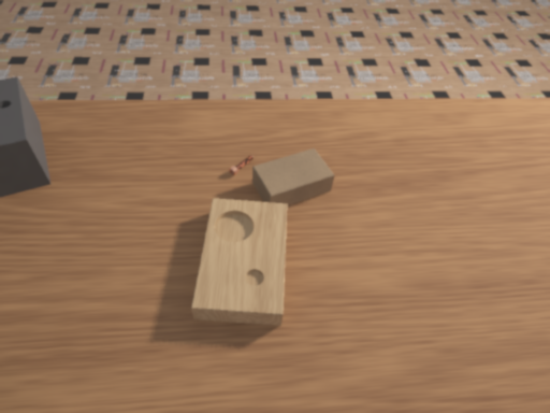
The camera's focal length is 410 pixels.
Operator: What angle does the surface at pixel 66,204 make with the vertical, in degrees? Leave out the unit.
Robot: 90
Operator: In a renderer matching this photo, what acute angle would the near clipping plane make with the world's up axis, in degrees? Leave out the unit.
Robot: 51
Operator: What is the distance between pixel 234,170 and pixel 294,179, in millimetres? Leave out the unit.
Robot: 58
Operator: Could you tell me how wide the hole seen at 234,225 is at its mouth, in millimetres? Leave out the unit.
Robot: 30
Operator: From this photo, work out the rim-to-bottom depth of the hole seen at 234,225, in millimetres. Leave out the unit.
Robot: 5
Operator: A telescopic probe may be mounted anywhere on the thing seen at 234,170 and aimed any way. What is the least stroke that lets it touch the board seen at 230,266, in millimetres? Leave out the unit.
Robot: 41
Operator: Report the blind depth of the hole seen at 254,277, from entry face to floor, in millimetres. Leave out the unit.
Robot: 3
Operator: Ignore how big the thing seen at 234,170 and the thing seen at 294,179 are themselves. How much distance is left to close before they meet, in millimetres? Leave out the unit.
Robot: 16
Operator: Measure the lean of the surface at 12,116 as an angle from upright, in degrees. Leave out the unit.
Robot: 90
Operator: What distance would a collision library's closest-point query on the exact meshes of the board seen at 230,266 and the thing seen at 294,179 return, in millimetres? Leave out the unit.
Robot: 4
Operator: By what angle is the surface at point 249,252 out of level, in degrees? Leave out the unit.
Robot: 0
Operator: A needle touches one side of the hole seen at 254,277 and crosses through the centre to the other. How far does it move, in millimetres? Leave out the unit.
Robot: 13
